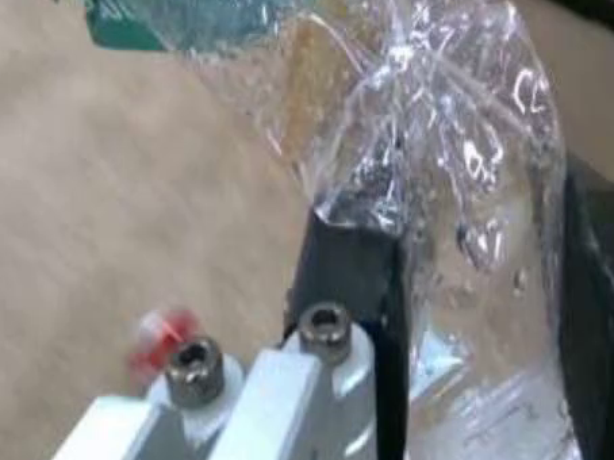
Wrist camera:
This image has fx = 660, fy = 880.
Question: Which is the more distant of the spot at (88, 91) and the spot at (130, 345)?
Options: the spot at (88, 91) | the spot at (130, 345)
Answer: the spot at (88, 91)

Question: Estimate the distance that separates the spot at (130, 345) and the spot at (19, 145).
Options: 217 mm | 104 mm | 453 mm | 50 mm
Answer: 217 mm

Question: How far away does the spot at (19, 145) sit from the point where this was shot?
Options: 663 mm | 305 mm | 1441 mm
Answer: 663 mm

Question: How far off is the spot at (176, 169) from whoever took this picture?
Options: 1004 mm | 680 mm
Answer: 680 mm

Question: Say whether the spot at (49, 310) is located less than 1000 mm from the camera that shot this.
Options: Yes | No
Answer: Yes

